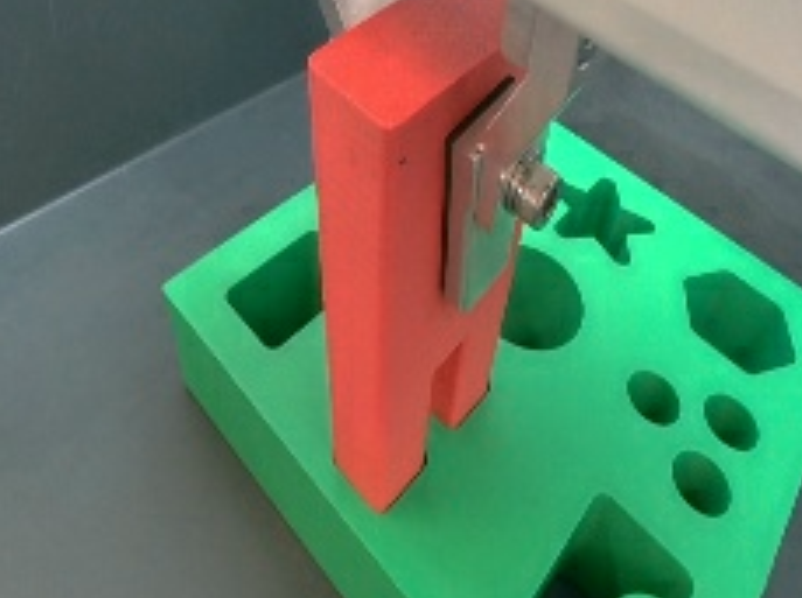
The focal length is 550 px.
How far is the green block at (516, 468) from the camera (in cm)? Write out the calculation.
Physical size ≈ 24.1 cm
Endpoints: (344, 597), (776, 274)
Size in pixels = √((776 − 344)² + (597 − 274)²) = 539 px
Depth = focal length × physical size / size in pixels = 550 × 24.1 / 539 = 24.6 cm
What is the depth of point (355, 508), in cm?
18.6
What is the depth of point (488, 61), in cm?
11.2
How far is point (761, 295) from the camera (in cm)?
26.7
